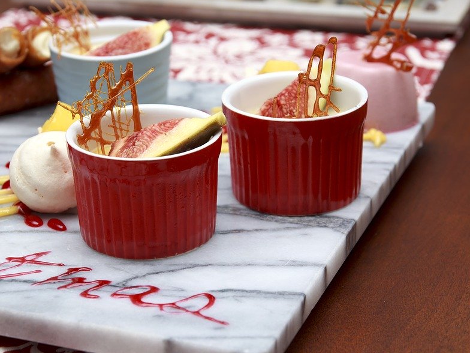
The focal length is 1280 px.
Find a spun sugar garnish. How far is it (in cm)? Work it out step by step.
Position in the image: (108, 108)
Opposite edges: (90, 150), (127, 63)
Size in pixels = sqrt((127 - 90)**2 + (150 - 63)**2) = 95 px
True size ~ 4.4 cm
Depth = focal length * true size / size in pixels = 1280 * 4.4 / 95 = 59.3 cm
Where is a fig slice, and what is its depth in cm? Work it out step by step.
Position in the image: (168, 137)
Opposite edges: (108, 153), (225, 122)
Size in pixels = sqrt((225 - 108)**2 + (153 - 122)**2) = 121 px
True size ~ 5.4 cm
Depth = focal length * true size / size in pixels = 1280 * 5.4 / 121 = 57.1 cm
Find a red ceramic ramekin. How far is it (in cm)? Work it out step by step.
Position in the image: (147, 194)
Opposite edges: (78, 209), (216, 180)
Size in pixels = sqrt((216 - 78)**2 + (209 - 180)**2) = 141 px
True size ~ 6.3 cm
Depth = focal length * true size / size in pixels = 1280 * 6.3 / 141 = 57.2 cm
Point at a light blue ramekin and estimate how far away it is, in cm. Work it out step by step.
Position in the image: (89, 65)
Opposite edges: (53, 68), (169, 60)
Size in pixels = sqrt((169 - 53)**2 + (68 - 60)**2) = 116 px
True size ~ 6.5 cm
Depth = focal length * true size / size in pixels = 1280 * 6.5 / 116 = 71.7 cm
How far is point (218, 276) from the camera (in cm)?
56.4
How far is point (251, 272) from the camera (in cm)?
56.6
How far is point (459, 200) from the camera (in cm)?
66.0
